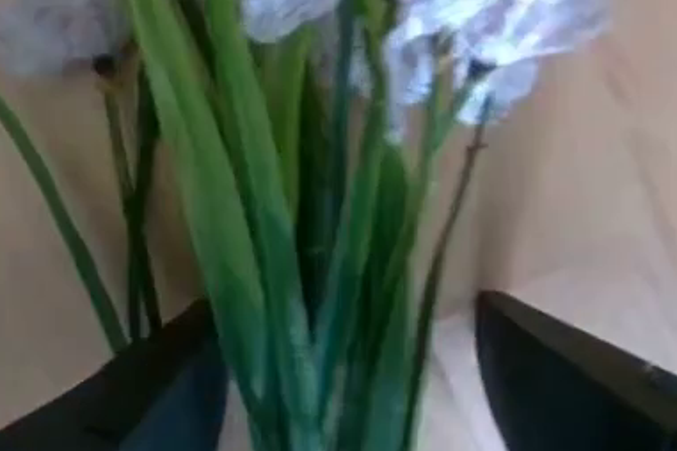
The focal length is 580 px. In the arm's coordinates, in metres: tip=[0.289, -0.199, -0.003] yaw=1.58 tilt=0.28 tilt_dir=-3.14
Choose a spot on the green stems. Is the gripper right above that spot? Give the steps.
Green stems: pixel (308, 320)
Spot straight below the gripper: (344, 325)
Gap right in the picture: about -0.008 m
Gap up in the picture: about 0.005 m
Picture right, in the arm's axes = (cos(yaw), sin(yaw)) = (cos(1.58), sin(1.58)) = (-0.009, 1.000)
Picture up, in the arm's axes = (-sin(yaw), cos(yaw)) = (-1.000, -0.009)
Move = gap right * picture right + gap up * picture up = -0.008 * (-0.009, 1.000) + 0.005 * (-1.000, -0.009) = (-0.005, -0.008) m
Goal = tip + move = (0.289, -0.199) + (-0.005, -0.008) = (0.284, -0.207) m
Length of the move = sqrt((-0.005)^2 + (-0.008)^2) = 0.009 m
Lined up (within 0.02 m)? 0.009 < 0.02, so yes
